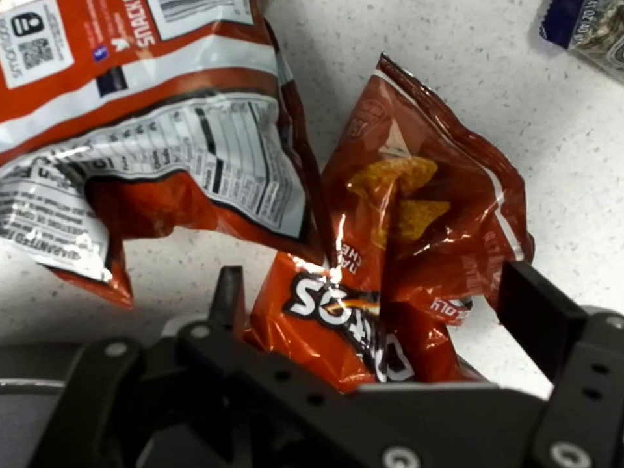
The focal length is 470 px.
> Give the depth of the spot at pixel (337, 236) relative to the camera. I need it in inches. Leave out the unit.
7.9
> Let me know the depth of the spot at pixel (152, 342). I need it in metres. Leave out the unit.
0.229
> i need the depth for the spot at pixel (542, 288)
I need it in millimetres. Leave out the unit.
137
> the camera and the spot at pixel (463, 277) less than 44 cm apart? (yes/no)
yes
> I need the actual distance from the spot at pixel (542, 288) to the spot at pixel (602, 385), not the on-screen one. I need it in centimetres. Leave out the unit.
5.3
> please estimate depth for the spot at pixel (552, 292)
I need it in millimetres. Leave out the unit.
136
